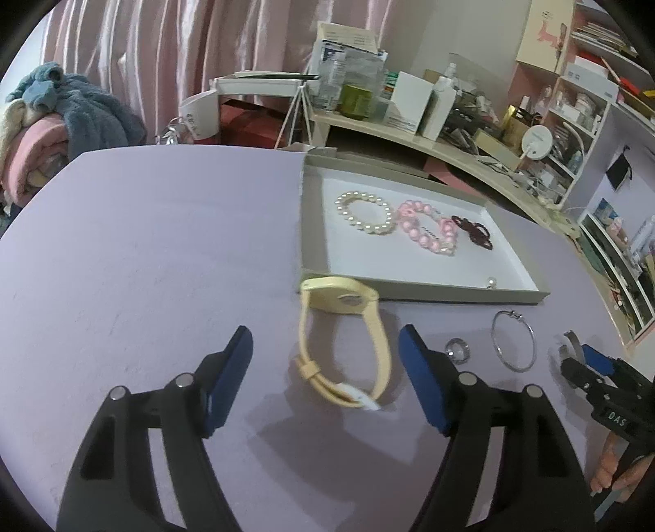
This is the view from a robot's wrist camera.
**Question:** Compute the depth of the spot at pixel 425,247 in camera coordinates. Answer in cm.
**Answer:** Looks like 25.1 cm.

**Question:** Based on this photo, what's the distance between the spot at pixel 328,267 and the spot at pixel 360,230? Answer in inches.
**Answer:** About 2.5 in, straight-line.

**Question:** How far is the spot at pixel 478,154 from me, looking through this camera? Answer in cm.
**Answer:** It's roughly 76.0 cm from the lens.

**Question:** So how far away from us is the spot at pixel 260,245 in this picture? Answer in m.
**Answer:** That's 0.208 m.

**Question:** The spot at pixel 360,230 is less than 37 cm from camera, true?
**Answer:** yes

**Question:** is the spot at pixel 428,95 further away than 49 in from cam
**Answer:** no

